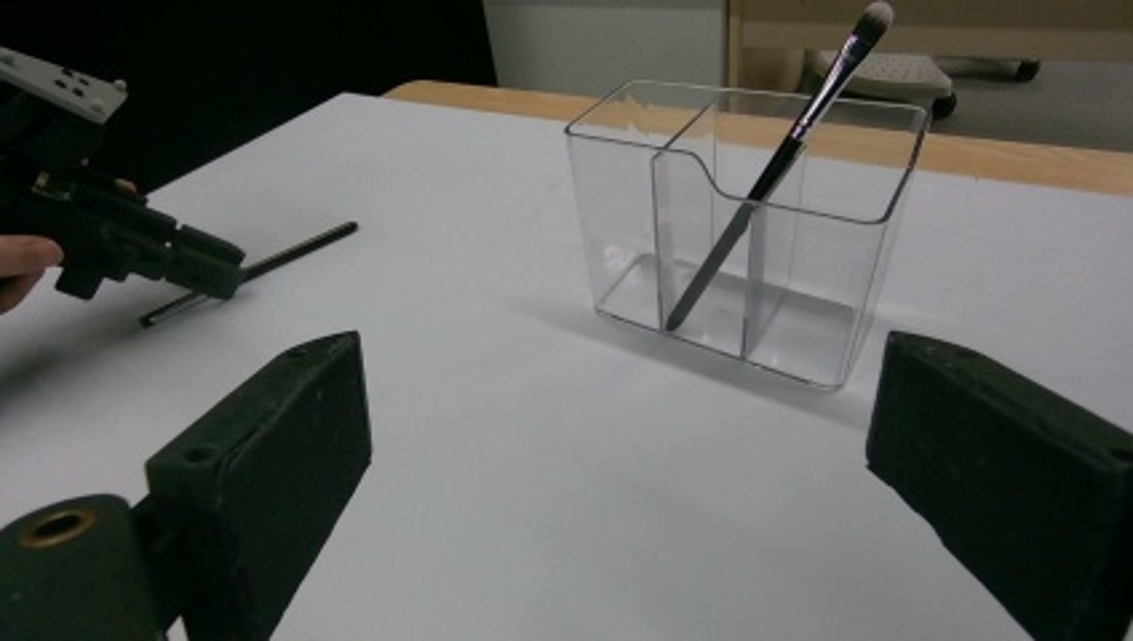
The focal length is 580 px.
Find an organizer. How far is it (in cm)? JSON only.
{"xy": [672, 142], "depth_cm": 23.0}
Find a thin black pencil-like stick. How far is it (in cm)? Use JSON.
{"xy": [348, 228], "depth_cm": 40.6}
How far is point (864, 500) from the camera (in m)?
0.209
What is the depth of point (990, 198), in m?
0.328
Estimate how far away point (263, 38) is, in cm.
129.9
